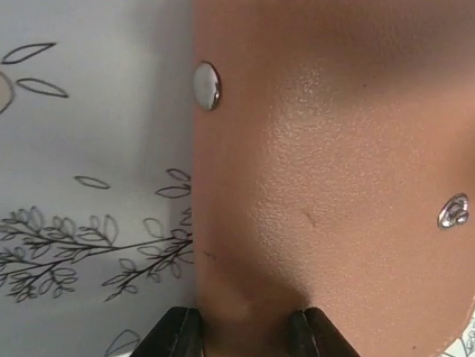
In the image, the sideways direction toward the card holder seen at [373, 58] for the gripper is right.
To place the card holder seen at [373, 58] at the metal stud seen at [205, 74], the robot would have to move it horizontally to the left in the image.
